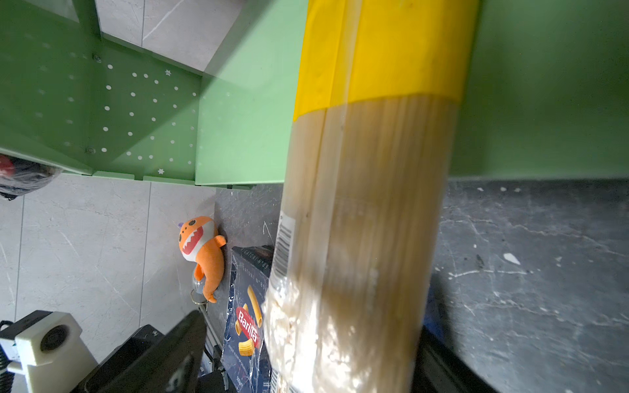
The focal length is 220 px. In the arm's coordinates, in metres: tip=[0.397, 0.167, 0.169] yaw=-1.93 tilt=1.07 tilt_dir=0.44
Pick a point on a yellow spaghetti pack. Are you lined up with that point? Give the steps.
Yellow spaghetti pack: at (367, 204)
Where the gripper would land if lowered vertically: (442, 281)
Gap right in the picture ~ 0.037 m (as if seen from straight overhead; perspective puts the point's pixel left of the landing spot)
Gap up in the picture ~ 0.043 m
Picture right, in the arm's axes = (cos(yaw), sin(yaw)) = (cos(-1.93), sin(-1.93)) = (-0.352, -0.936)
Picture up, in the arm's axes = (-sin(yaw), cos(yaw)) = (0.936, -0.352)
Move = gap right * picture right + gap up * picture up = 0.037 * (-0.352, -0.936) + 0.043 * (0.936, -0.352) = (0.027, -0.050) m
Target = tip + move = (0.397, 0.167) + (0.027, -0.050) = (0.424, 0.117) m
Length of the move = sqrt(0.027**2 + (-0.050)**2) = 0.057 m
Lined up (within 0.02 m)? 0.057 >= 0.02, so no
